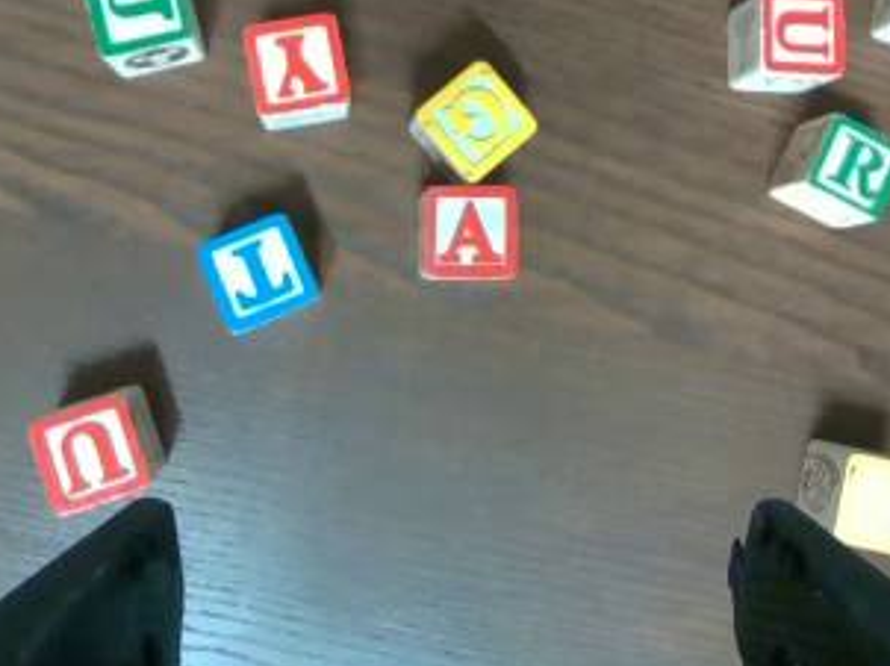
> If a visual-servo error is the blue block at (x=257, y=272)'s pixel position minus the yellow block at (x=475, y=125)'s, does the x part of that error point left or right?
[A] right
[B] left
[B]
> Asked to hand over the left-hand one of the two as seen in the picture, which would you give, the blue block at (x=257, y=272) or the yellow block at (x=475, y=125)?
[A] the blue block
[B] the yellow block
[A]
